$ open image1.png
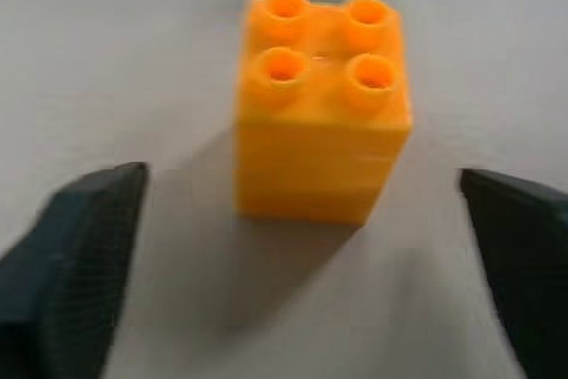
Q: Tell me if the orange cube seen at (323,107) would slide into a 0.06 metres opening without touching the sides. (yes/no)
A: yes
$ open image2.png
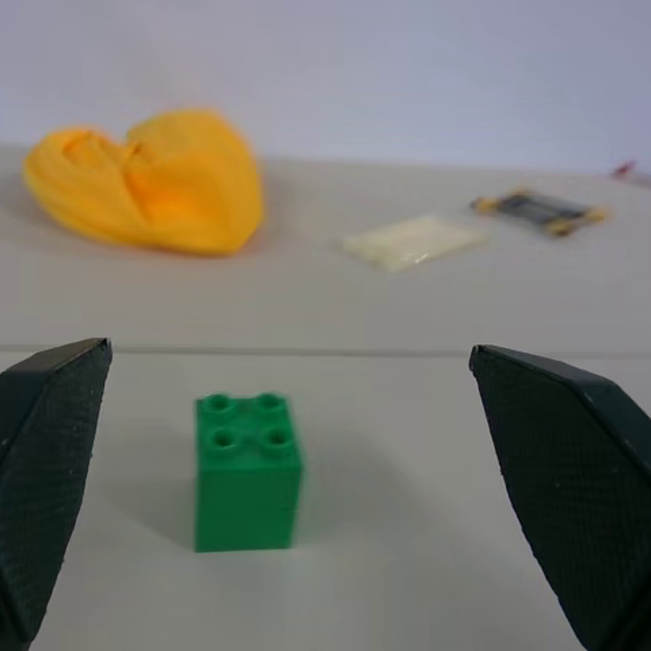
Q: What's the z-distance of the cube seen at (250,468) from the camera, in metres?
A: 0.149 metres
